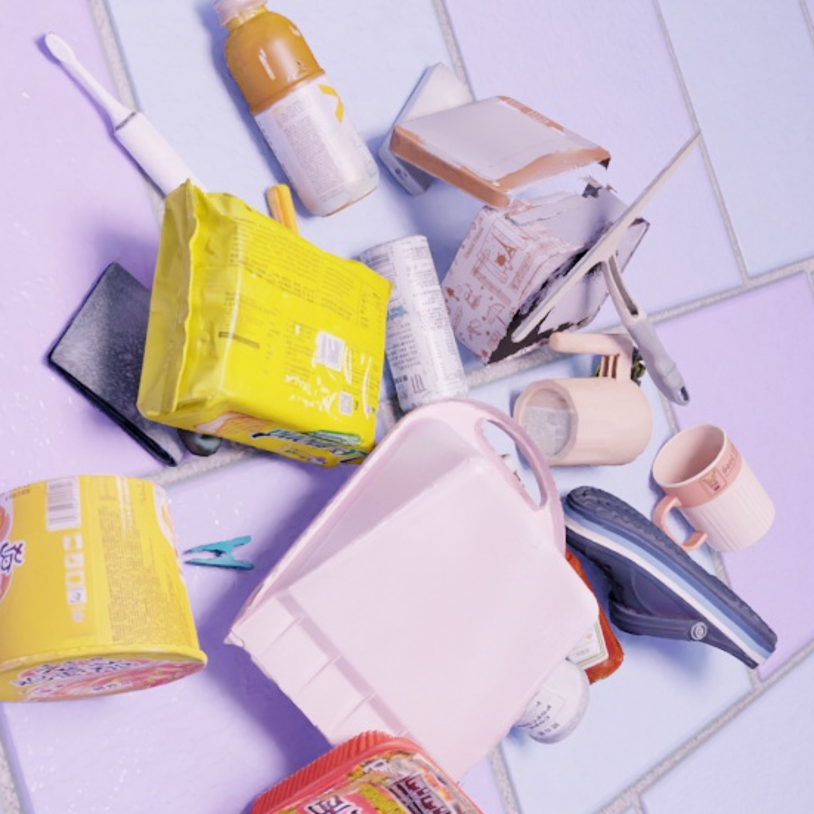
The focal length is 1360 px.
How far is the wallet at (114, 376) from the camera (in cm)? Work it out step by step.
Edges: (53, 343), (185, 458)
Actual span ≈ 12.2 cm
Apparent span = √((185 − 53)² + (458 − 343)²) = 175 px
Depth = focal length × actual span / apparent span = 1360 × 12.2 / 175 = 94.8 cm
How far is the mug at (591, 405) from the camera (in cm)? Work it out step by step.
Edges: (512, 408), (651, 408)
Actual span ≈ 12.5 cm
Apparent span = 651 − 512 = 139 px
Depth = focal length × actual span / apparent span = 1360 × 12.5 / 139 = 122.3 cm
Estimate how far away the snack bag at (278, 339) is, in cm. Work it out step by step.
Edges: (240, 198), (205, 435)
Actual span ≈ 16.9 cm
Apparent span = √((240 − 205)² + (435 − 198)²) = 240 px
Depth = focal length × actual span / apparent span = 1360 × 16.9 / 240 = 95.8 cm
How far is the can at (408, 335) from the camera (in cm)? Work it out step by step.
Edges: (390, 241), (435, 402)
Actual span ≈ 13.8 cm
Apparent span = √((435 − 390)² + (402 − 241)²) = 167 px
Depth = focal length × actual span / apparent span = 1360 × 13.8 / 167 = 112.4 cm
